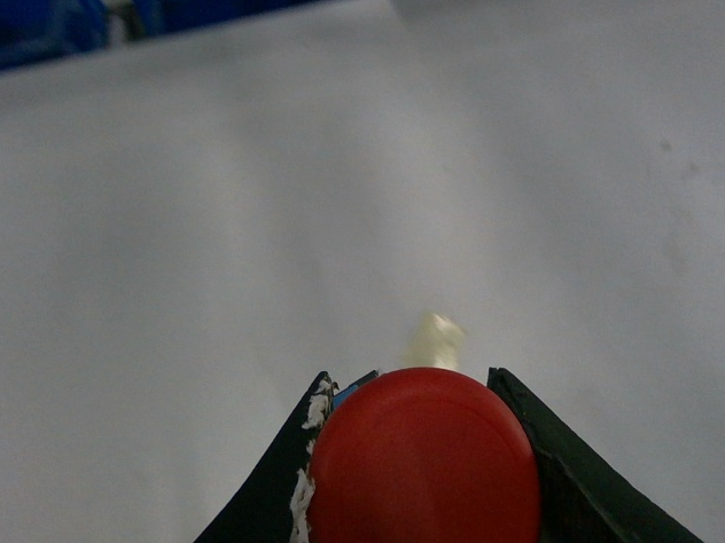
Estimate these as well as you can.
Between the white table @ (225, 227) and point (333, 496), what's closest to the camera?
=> point (333, 496)
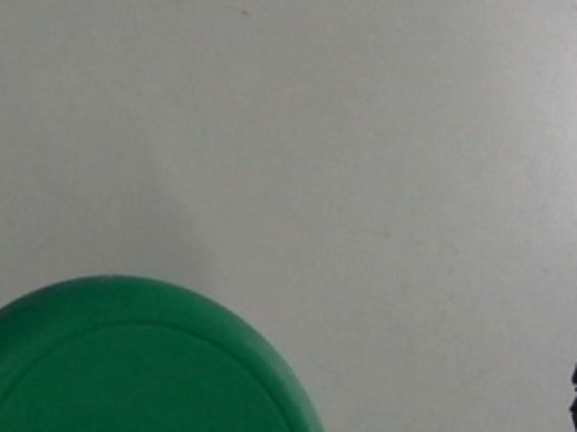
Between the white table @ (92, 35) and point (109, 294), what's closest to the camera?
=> point (109, 294)
